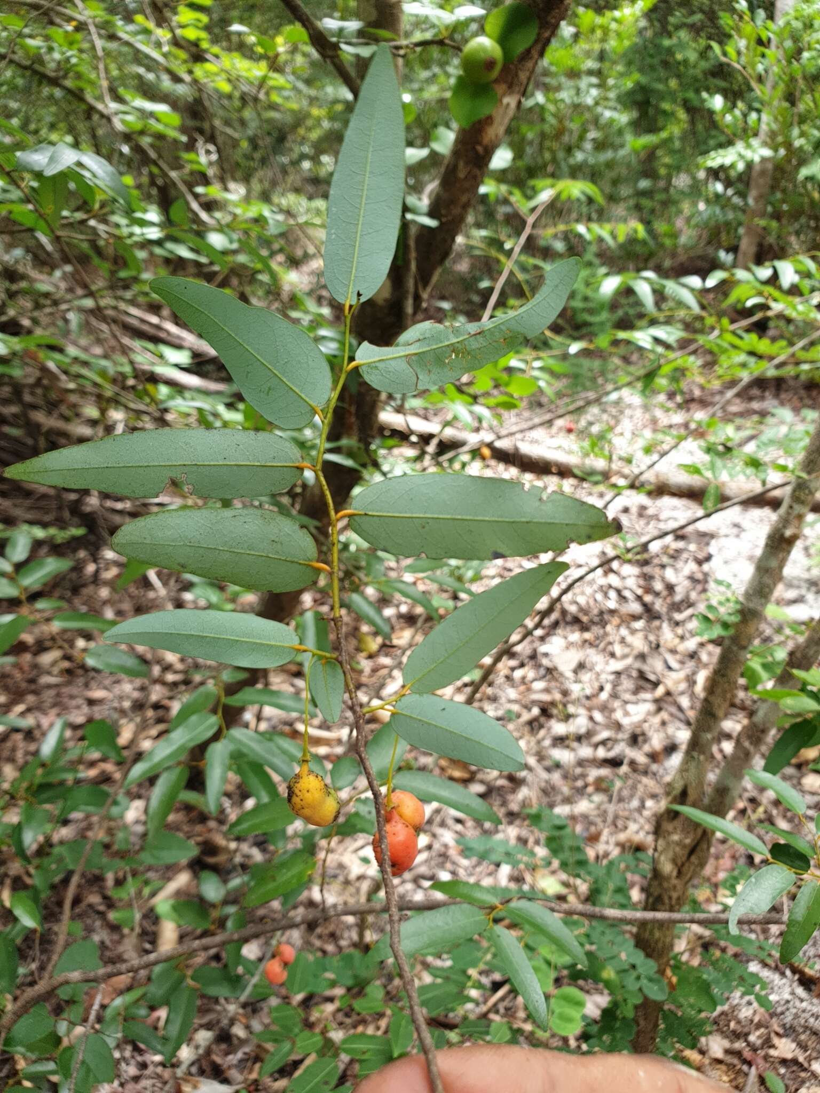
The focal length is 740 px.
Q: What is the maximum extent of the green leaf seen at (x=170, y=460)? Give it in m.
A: 0.068
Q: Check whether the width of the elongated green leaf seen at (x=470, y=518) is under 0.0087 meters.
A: No
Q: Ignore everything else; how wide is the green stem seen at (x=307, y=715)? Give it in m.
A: 0.001
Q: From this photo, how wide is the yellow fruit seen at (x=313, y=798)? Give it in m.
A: 0.012
